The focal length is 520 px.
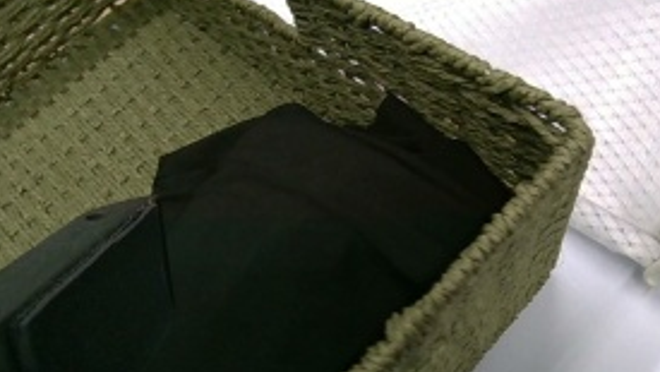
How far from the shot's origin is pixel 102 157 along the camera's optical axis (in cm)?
35.7

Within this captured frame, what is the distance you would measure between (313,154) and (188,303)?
0.077m

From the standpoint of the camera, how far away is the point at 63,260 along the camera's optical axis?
7.2cm

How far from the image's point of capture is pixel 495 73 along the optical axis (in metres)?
0.166

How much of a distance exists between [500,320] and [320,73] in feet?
0.512

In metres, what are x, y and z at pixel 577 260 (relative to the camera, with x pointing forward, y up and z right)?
(0.242, -0.036, 0.121)

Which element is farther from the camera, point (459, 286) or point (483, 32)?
point (483, 32)

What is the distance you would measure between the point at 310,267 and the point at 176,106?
0.210 meters

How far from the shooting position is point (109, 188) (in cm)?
34.3

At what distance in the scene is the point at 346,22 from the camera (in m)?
0.215

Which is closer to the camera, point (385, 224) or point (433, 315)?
point (433, 315)

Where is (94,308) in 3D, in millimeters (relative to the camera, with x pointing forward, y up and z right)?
(73, -17, -32)

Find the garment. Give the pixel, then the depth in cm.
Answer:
(274, 286), 19.2 cm

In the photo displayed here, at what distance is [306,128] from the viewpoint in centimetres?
23.5

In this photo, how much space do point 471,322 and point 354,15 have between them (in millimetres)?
124

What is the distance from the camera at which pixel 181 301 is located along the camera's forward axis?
0.631 ft

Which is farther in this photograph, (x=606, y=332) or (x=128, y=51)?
(x=128, y=51)

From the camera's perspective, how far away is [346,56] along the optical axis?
0.242m
